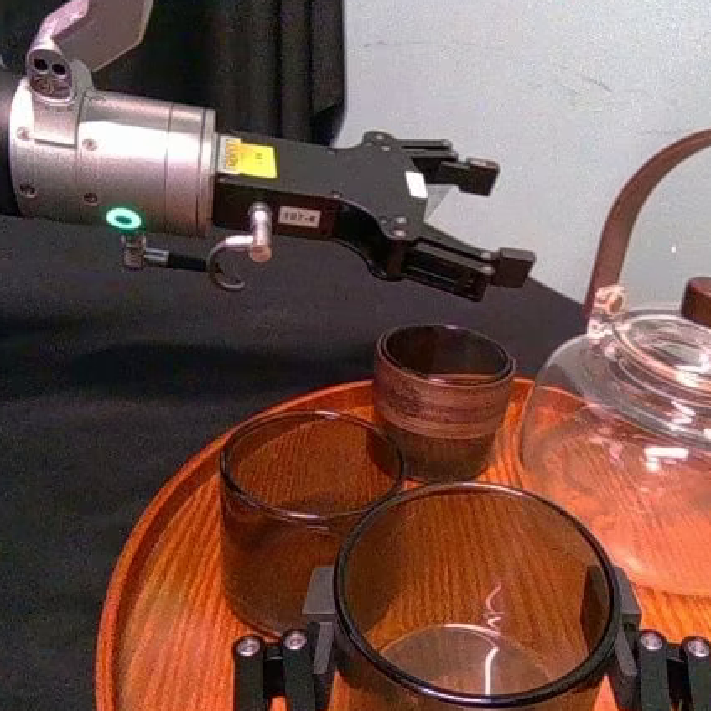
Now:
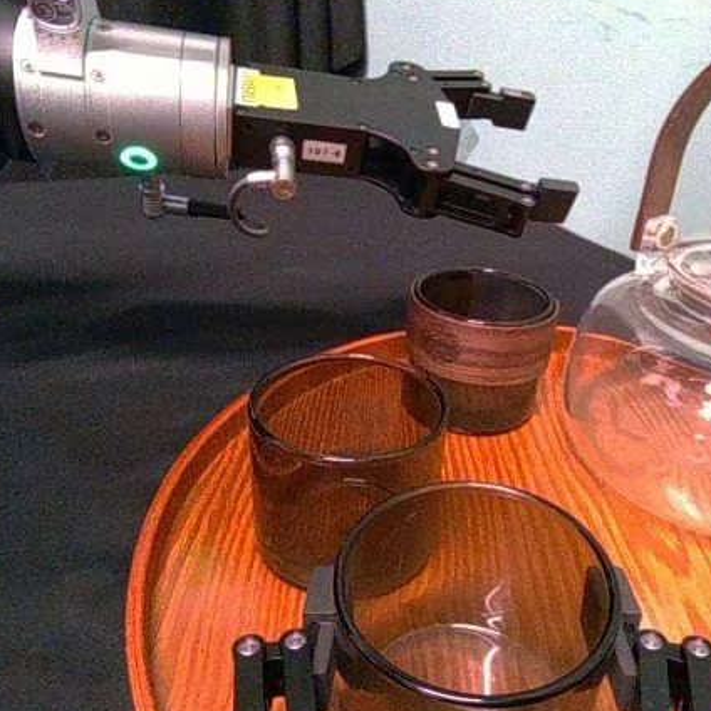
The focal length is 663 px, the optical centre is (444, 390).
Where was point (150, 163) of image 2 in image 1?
[134, 223]
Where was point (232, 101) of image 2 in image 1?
[214, 169]
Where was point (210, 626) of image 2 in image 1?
[176, 668]
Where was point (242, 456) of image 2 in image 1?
[211, 501]
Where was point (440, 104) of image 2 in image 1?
[409, 174]
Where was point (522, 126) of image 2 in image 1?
[486, 192]
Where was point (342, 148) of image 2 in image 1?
[317, 214]
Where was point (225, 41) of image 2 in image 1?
[210, 113]
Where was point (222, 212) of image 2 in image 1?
[200, 265]
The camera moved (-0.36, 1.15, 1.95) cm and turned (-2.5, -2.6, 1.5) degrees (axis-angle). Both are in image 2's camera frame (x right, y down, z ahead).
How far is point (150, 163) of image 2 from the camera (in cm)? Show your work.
In image 1: (134, 223)
Lens distortion: small
Corrected for the turn = (134, 223) rotated by (2.5, 2.6, -1.5) degrees = (162, 203)
Parallax in y = 203 - 163 = 40 px
Pixels from centre = 203 - 390 = -187 px
Depth = (focal length × move down - pixels from centre × move ahead) / parallax = (663 × 1.15 - (-187) × 1.95) / 40 = (762.45 - (-364.65)) / 40 = 1127.1 / 40 = 28.2 cm
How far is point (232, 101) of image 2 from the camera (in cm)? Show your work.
In image 1: (214, 169)
Lens distortion: small
Corrected for the turn = (214, 169) rotated by (2.5, 2.6, -1.5) degrees = (238, 146)
Parallax in y = 146 - 101 = 45 px
Pixels from centre = 146 - 390 = -244 px
Depth = (focal length × move down - pixels from centre × move ahead) / parallax = (663 × 1.15 - (-244) × 1.95) / 45 = (762.45 - (-475.8)) / 45 = 1238.25 / 45 = 27.5 cm
